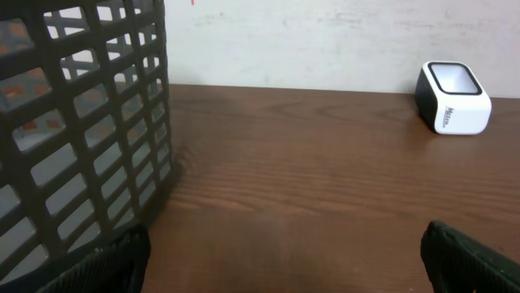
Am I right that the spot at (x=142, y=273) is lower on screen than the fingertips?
yes
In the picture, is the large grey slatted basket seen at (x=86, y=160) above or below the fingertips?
above
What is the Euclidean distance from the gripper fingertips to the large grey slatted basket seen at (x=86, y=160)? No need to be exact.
roughly 16 centimeters
